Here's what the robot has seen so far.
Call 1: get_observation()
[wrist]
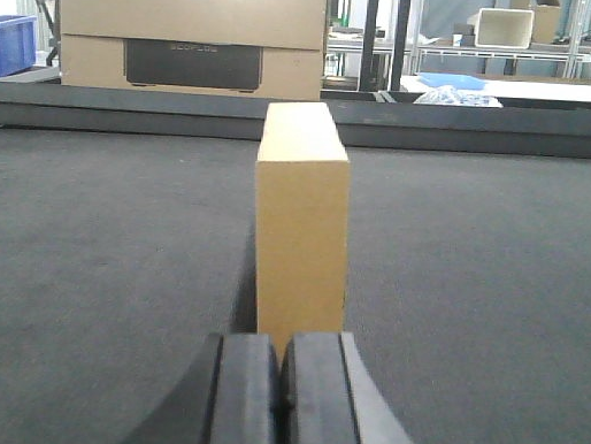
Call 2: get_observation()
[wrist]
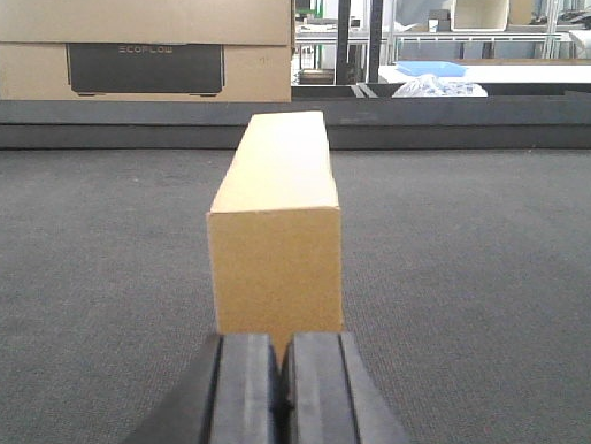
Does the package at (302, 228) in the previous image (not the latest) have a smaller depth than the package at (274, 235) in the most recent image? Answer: no
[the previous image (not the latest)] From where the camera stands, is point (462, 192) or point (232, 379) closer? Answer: point (232, 379)
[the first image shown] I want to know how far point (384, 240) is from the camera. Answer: 23.8 inches
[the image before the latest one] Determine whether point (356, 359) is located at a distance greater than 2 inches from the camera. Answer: yes
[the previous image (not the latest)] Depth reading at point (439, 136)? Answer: 40.2 inches
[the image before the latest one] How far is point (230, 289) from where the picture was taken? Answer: 18.9 inches
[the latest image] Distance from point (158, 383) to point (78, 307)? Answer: 5.0 inches
